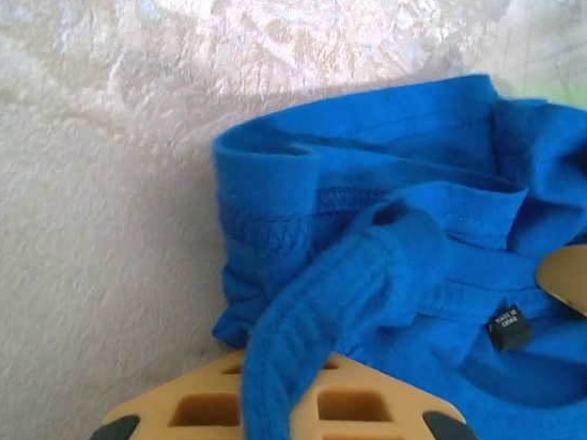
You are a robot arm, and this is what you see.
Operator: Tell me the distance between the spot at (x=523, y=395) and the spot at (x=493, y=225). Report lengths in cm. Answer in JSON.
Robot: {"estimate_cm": 5.9}
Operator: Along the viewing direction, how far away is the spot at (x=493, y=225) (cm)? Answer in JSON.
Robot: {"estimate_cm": 14.1}
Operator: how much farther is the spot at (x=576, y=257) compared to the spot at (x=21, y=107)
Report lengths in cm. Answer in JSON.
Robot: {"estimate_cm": 9.3}
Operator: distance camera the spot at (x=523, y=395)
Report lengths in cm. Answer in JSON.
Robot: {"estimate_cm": 14.4}
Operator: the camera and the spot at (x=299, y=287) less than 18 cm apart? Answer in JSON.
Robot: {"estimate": true}
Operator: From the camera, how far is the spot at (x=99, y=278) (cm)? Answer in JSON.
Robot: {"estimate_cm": 8.1}
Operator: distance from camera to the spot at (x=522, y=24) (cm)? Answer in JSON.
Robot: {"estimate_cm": 22.9}
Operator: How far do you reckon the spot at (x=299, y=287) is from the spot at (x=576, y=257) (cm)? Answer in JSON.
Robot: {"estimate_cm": 14.4}
